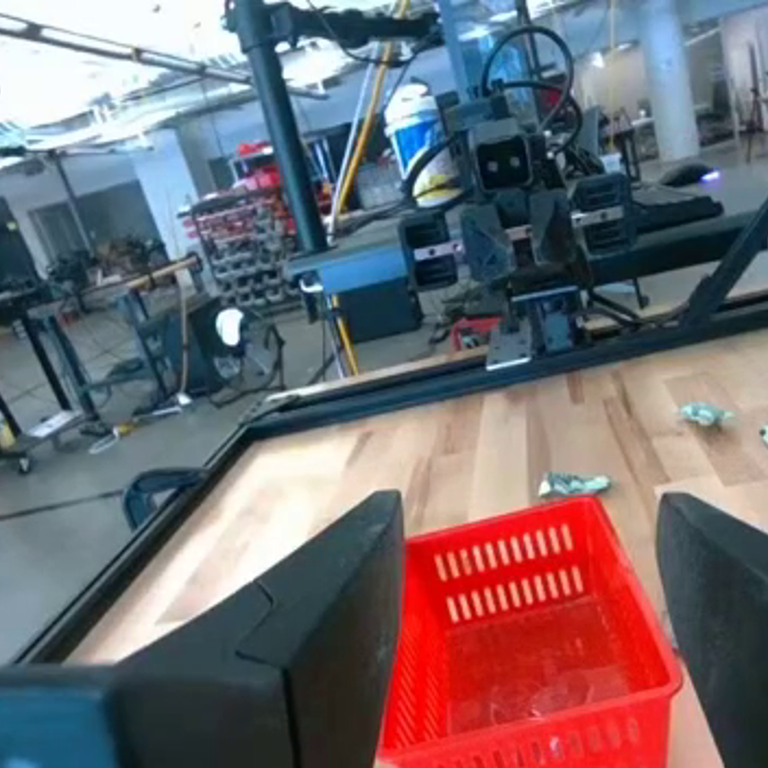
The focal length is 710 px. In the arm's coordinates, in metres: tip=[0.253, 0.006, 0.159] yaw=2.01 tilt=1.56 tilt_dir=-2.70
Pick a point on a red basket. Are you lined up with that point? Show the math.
Red basket: pixel (537, 675)
Spot straight below the gripper: below the image
Gap right in the image ≈ -0.025 m
Gap up in the image ≈ 0.194 m
Image right, in the arm's axes = (cos(yaw), sin(yaw)) = (cos(2.01), sin(2.01)) = (-0.425, 0.905)
Image up, in the arm's axes = (-sin(yaw), cos(yaw)) = (-0.905, -0.425)
Move = gap right × image right + gap up × image up = -0.025 × (-0.425, 0.905) + 0.194 × (-0.905, -0.425) = (-0.165, -0.105) m
Target = tip + move = (0.253, 0.006) + (-0.165, -0.105) = (0.088, -0.099) m
Distance to move = √((-0.165)² + (-0.105)²) = 0.196 m
Lined up (within 0.02 m)? 0.196 ≥ 0.02, so no
